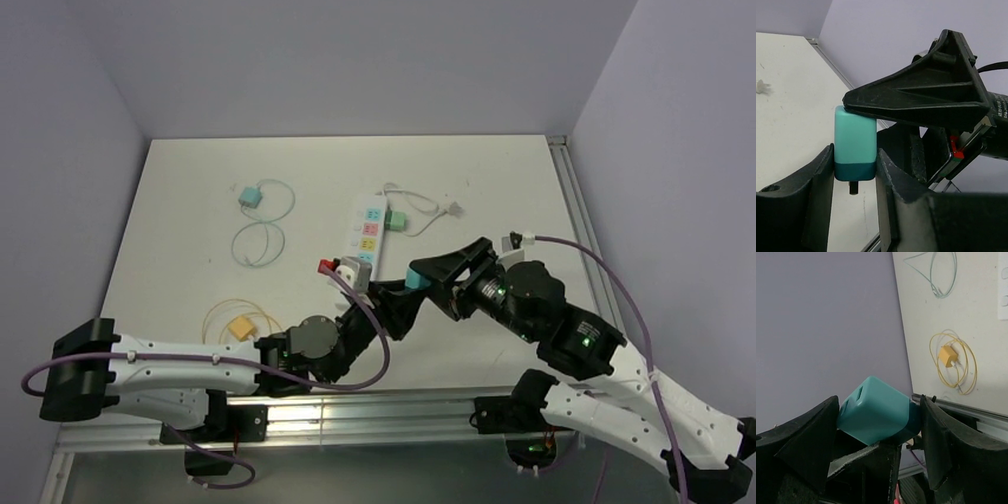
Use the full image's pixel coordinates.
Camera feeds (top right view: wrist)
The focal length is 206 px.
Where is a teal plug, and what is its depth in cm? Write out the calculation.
Pixel: (855, 152)
Endpoints: (834, 150), (876, 150)
Size in the image = 876 - 834 = 42 px
Physical size ~ 2.6 cm
Distance from the camera = focal length * physical size / size in the image = 206 * 2.6 / 42 = 12.8 cm
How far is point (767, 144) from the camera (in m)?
0.434
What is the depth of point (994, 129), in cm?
13.0
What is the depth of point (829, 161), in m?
0.119
